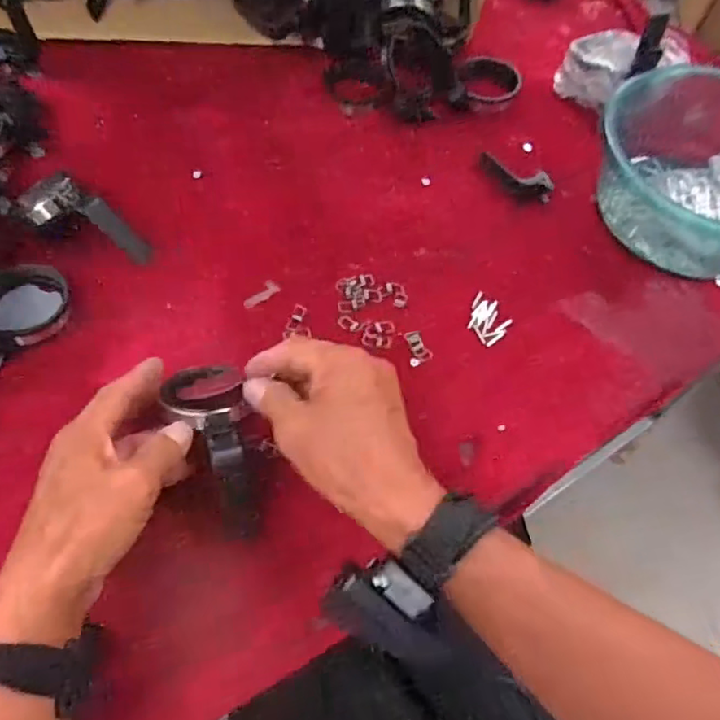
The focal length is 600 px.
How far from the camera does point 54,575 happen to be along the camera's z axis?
295 millimetres

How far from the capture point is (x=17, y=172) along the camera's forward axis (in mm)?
535

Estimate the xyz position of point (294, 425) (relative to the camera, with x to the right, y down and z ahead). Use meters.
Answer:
(-0.039, 0.039, 0.354)

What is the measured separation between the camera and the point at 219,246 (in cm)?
53.8

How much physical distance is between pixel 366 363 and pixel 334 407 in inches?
1.54

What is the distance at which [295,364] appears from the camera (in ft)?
1.222

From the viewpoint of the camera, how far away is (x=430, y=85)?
0.622 metres

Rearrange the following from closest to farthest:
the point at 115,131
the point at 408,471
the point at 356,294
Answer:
the point at 408,471 < the point at 356,294 < the point at 115,131

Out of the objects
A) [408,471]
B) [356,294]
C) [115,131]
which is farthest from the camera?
[115,131]

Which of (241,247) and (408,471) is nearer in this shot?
(408,471)

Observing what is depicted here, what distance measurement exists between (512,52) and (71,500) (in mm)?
655

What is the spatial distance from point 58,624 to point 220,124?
48.2cm

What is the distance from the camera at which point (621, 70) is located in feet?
1.913

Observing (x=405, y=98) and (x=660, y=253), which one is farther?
(x=405, y=98)

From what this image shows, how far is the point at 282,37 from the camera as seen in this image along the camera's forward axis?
643 millimetres

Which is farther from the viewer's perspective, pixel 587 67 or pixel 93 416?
pixel 587 67

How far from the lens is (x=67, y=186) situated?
48.4cm

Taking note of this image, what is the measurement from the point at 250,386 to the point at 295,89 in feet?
1.256

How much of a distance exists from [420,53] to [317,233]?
23.1 centimetres

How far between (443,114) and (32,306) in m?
0.442

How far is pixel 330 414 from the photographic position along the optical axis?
0.344 meters

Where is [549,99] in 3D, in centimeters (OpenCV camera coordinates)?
(20.5, -28.2, 64.5)

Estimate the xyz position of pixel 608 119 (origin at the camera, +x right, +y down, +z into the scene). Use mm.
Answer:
(212, -206, 512)
